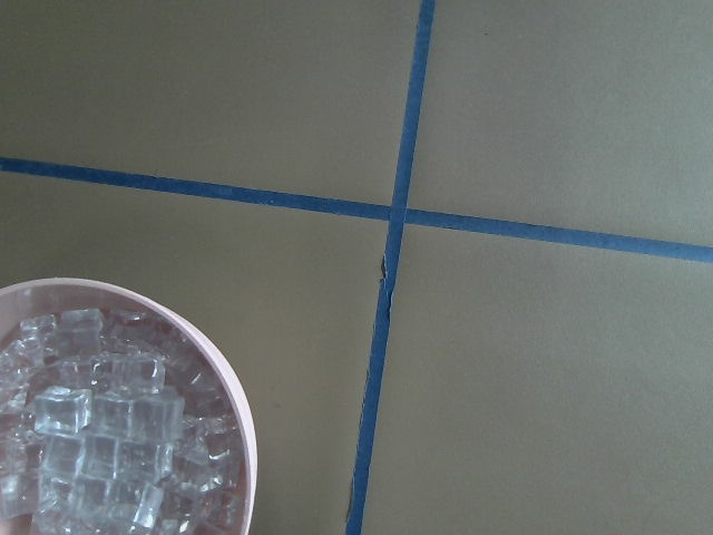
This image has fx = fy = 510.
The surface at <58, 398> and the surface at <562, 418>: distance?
Approx. 31.3 centimetres.
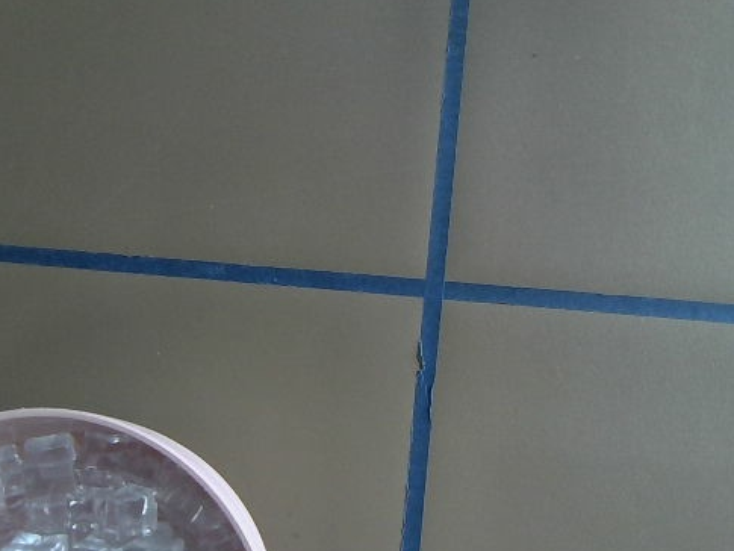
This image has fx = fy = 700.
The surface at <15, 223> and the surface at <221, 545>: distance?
Approx. 22.0 centimetres.
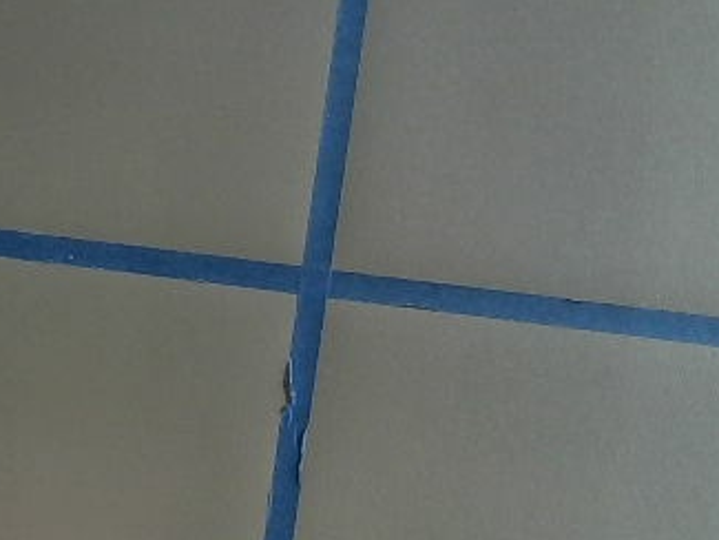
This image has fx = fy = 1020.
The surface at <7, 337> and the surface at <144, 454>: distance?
Approx. 6.5 centimetres.
